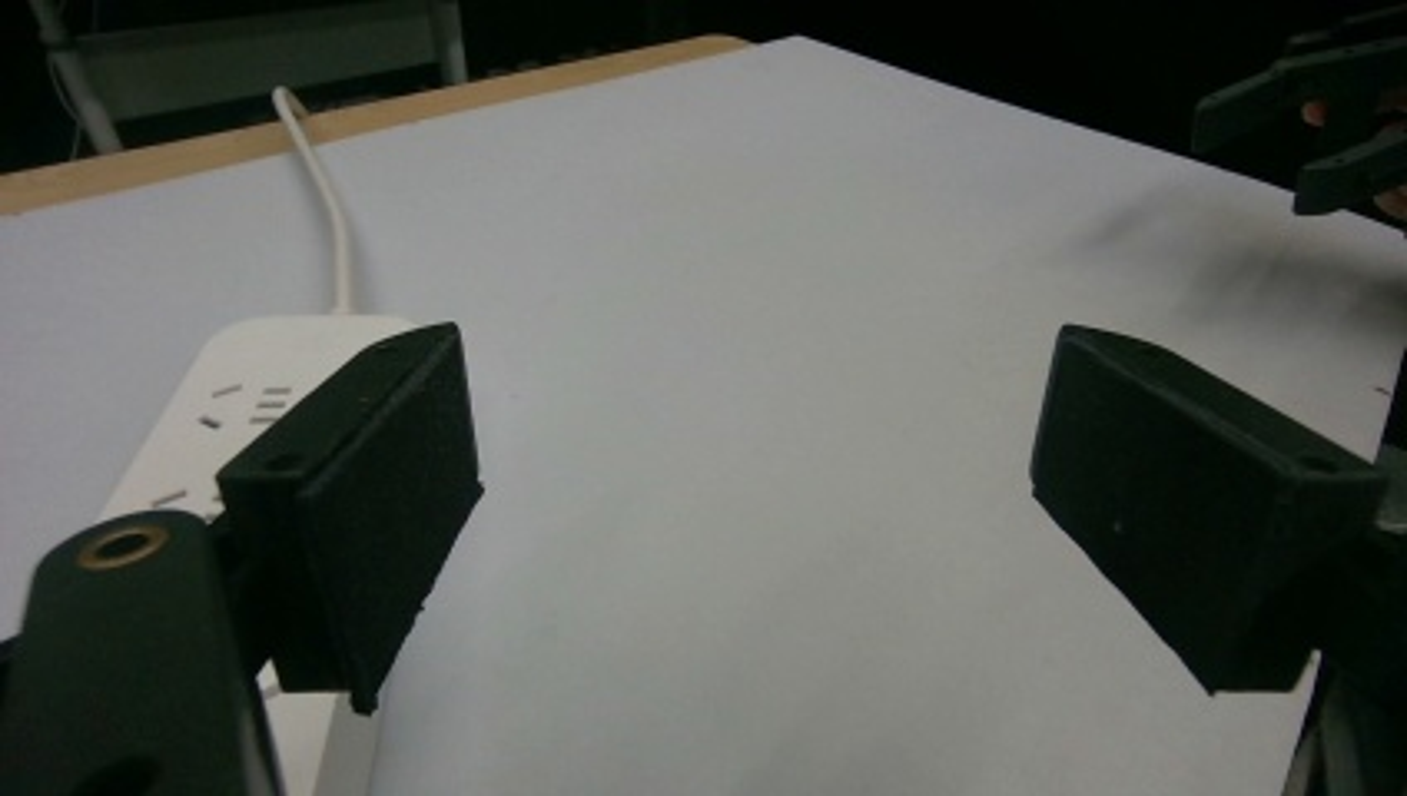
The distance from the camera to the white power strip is 21.9 cm.
